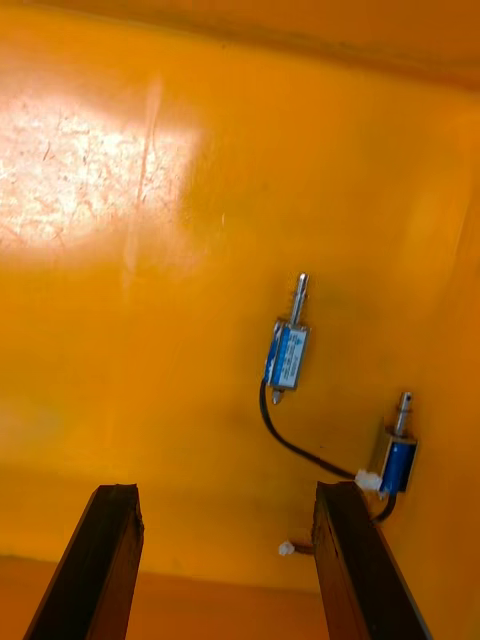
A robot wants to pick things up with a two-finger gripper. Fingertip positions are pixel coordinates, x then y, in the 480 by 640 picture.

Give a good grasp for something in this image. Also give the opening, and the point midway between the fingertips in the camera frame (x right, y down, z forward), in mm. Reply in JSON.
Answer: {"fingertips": [[246, 337], [323, 351]], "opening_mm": 38, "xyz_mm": [26, 16, 188]}

